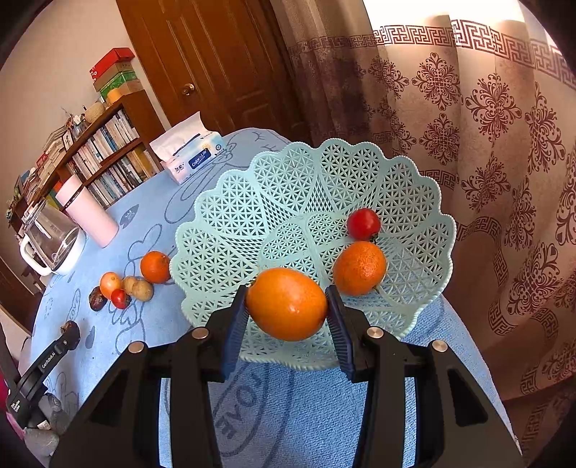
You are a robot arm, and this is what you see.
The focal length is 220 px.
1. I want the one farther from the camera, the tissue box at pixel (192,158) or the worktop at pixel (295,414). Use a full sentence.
Of the tissue box at pixel (192,158) and the worktop at pixel (295,414), the more remote from the camera is the tissue box.
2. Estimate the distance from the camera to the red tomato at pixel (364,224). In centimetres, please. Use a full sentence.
Along the camera's viewing axis, the red tomato at pixel (364,224) is 17.5 centimetres out.
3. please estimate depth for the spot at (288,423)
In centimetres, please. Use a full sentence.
From the lens, the spot at (288,423) is about 10.3 centimetres away.
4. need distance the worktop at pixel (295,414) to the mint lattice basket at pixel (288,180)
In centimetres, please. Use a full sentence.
The straight-line distance between the worktop at pixel (295,414) and the mint lattice basket at pixel (288,180) is 22.0 centimetres.
